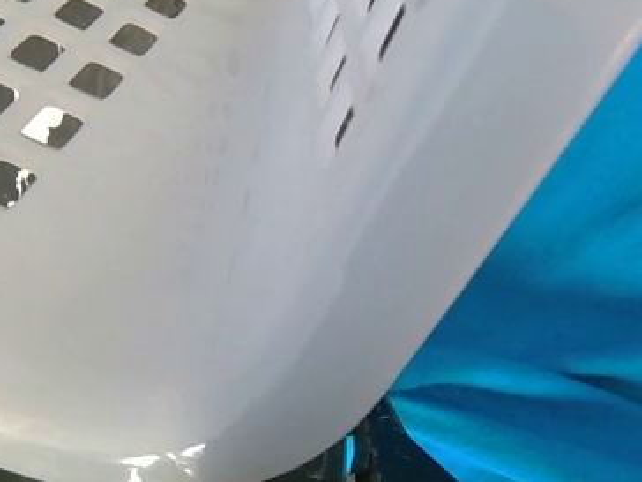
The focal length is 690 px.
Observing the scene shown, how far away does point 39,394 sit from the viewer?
0.081 metres

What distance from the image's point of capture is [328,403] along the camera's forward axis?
7.5cm

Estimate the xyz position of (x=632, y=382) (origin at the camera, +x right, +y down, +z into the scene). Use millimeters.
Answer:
(83, 37, 176)

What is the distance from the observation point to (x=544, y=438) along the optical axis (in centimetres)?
18.2

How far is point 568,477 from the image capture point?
0.180 m

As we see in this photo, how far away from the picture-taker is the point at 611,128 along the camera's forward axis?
156 millimetres

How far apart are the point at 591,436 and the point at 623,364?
0.023 meters

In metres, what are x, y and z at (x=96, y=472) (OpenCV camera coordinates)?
(-0.026, 0.027, 0.079)

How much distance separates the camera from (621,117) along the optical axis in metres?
0.155

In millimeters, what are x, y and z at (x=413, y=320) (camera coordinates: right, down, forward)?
(9, 8, 67)

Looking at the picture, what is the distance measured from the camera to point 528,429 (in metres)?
0.183

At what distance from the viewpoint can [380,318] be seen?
0.224 ft

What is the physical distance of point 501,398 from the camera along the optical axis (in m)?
0.186
